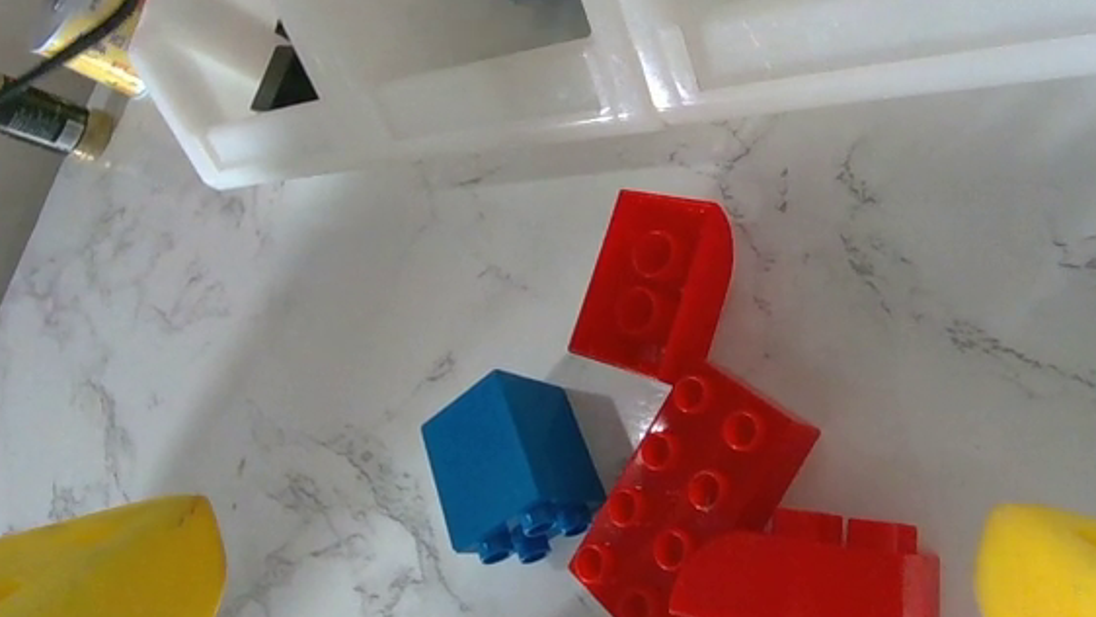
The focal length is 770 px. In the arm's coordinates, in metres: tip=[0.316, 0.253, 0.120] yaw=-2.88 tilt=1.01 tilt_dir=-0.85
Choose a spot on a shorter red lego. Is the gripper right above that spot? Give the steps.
Shorter red lego: pixel (857, 598)
Spot straight below the gripper: (818, 564)
Offset right in the picture ~ 0.007 m
Offset up in the picture ~ -0.006 m
Picture right, in the arm's axes = (cos(yaw), sin(yaw)) = (cos(-2.88), sin(-2.88)) = (-0.966, -0.259)
Picture up, in the arm's axes = (-sin(yaw), cos(yaw)) = (0.259, -0.966)
Move = offset right * picture right + offset up * picture up = 0.007 * (-0.966, -0.259) + (-0.006) * (0.259, -0.966) = (-0.008, 0.004) m
Goal = tip + move = (0.316, 0.253) + (-0.008, 0.004) = (0.308, 0.257) m
Distance to move = sqrt((-0.008)**2 + 0.004**2) = 0.009 m
Lined up (within 0.02 m)? 0.009 < 0.02, so yes
